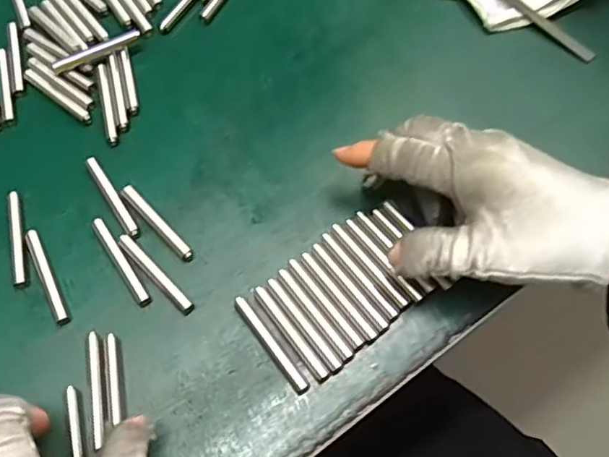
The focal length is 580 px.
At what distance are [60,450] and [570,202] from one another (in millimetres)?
266

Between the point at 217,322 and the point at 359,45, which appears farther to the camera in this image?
the point at 359,45

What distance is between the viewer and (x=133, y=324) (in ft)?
1.010

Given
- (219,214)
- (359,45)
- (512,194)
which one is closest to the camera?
(512,194)

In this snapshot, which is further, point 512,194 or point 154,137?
point 154,137

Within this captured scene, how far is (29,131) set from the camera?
1.168 ft

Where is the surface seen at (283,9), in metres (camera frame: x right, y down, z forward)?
(-0.014, -0.151, 0.398)

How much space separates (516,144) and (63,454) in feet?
0.870

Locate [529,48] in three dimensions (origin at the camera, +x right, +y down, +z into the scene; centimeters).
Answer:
(14.5, -11.6, 38.4)

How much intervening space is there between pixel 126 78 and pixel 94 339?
0.552 feet

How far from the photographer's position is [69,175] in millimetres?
340

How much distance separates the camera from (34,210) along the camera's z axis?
0.331 metres

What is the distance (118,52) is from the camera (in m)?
0.374

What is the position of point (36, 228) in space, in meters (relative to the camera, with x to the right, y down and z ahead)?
(-0.155, 0.000, 0.327)

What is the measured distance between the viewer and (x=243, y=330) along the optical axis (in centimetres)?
30.5

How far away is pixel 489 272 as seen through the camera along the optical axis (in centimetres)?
27.1

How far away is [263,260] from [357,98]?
0.409 feet

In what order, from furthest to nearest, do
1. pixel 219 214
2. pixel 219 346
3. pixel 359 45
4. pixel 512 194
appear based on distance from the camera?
1. pixel 359 45
2. pixel 219 214
3. pixel 219 346
4. pixel 512 194

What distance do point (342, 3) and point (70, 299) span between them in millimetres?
264

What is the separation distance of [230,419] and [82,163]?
175 mm

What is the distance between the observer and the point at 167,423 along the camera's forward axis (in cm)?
28.9

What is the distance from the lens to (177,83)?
36.7 centimetres

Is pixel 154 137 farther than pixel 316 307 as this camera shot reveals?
Yes
